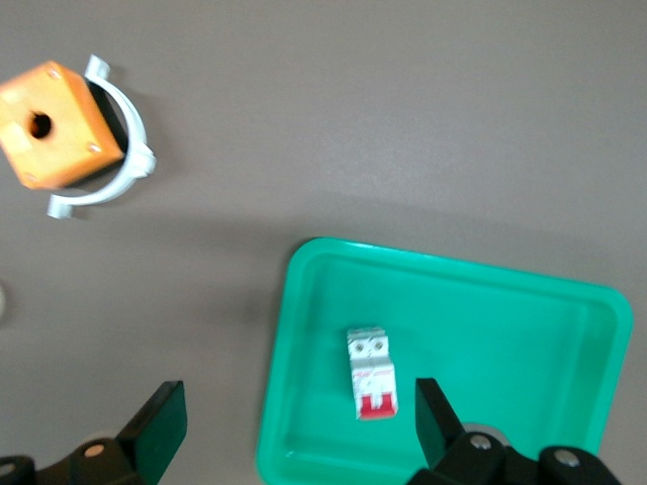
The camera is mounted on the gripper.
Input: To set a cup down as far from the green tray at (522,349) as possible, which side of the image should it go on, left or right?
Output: left
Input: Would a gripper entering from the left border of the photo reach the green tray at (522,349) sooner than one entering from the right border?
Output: no
